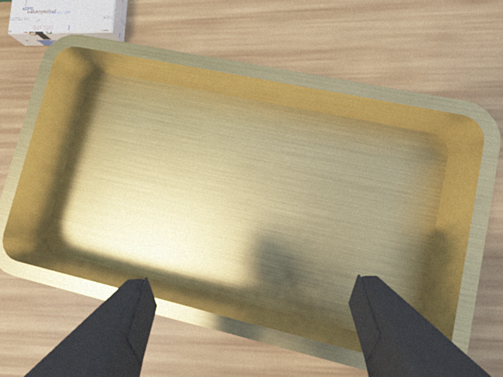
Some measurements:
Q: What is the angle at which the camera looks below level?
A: 83 deg
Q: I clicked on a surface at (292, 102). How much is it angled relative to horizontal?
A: 90 deg
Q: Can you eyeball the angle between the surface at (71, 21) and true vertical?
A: 90 deg
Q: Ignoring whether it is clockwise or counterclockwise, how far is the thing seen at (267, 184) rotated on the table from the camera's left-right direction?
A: 13 deg
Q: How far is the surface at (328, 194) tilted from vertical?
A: 90 deg
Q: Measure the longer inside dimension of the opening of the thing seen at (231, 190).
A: 0.225 m
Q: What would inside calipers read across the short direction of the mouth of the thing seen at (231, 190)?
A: 0.119 m
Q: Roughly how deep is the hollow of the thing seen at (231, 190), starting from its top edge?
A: 0.030 m
